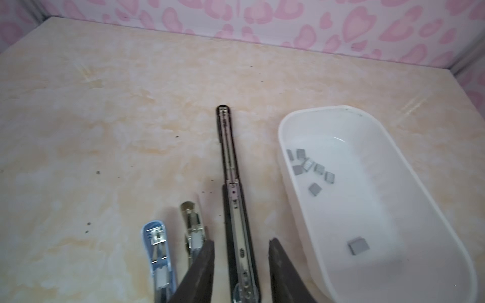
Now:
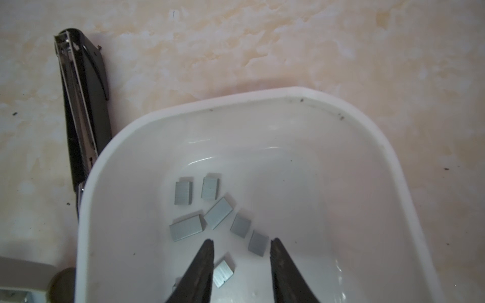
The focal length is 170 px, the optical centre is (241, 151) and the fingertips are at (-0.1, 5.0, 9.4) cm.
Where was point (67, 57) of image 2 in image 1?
[222, 117]
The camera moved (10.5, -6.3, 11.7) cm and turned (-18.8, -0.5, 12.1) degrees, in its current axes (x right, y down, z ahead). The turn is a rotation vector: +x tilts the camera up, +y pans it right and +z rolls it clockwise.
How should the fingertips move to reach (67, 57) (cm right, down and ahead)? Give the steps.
Match in image 1: (222, 117)
Lens distortion: small
With the camera's turn undone = (222, 117) rotated by (18.8, 0.5, -12.1) degrees = (207, 59)
Disparity in x = 207 - 67 = 140 px
Pixels from centre = 207 - 241 = -34 px
Depth = (focal length * move right - pixels from centre * move ahead) / disparity = (170 * 10.5 - (-34) * 11.7) / 140 = (1785 - (-397.8)) / 140 = 2182.8 / 140 = 15.6 cm
Right of the camera: about -16.0 cm
Down from the camera: about -8.1 cm
From the fingertips = (right, down, depth) - fingertips = (-16.0, -8.1, 15.6) - (-0.1, 5.0, 9.4) = (-15.9, -13.1, 6.2) cm
Would closing now pinch that exact spot? no
